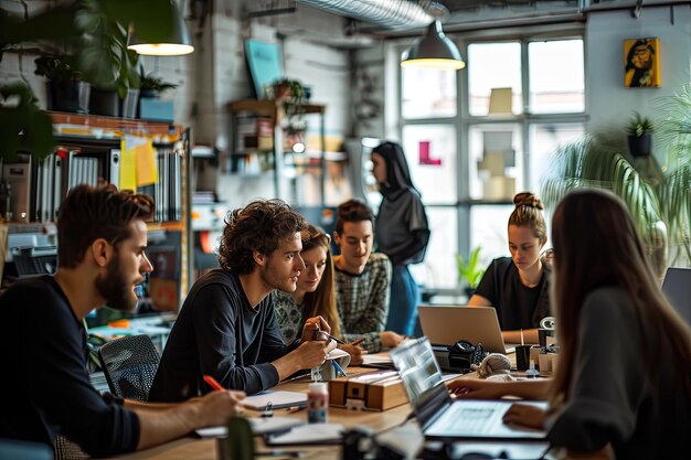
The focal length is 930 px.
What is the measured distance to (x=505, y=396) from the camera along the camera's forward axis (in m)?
2.79

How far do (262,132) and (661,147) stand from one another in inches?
113

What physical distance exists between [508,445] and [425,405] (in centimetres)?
28

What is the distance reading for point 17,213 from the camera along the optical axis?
4.67 m

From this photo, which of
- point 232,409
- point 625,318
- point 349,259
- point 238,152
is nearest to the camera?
point 625,318

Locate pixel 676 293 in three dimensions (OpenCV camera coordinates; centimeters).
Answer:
(109, 21, 305)

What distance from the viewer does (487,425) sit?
2.41 metres

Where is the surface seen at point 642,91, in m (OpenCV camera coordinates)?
(2.26, -1.06, 7.07)

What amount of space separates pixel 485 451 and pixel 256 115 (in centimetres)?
477

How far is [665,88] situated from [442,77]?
75.9 inches

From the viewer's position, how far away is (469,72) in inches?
314

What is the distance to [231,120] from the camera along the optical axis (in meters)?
6.67

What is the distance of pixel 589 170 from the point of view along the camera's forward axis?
6.63 meters

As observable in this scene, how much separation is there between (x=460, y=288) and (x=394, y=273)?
195 centimetres

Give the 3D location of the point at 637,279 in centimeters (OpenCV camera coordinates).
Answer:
(65, 11, 207)

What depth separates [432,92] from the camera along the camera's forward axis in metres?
8.13

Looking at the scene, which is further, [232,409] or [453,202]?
[453,202]

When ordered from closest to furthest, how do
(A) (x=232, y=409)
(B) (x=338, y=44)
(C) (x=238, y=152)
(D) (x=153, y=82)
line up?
1. (A) (x=232, y=409)
2. (D) (x=153, y=82)
3. (C) (x=238, y=152)
4. (B) (x=338, y=44)

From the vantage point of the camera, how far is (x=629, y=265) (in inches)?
81.7

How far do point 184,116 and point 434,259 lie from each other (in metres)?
2.71

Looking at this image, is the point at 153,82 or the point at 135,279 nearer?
the point at 135,279

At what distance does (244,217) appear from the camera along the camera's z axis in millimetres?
3299

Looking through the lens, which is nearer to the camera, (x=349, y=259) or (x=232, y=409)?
(x=232, y=409)
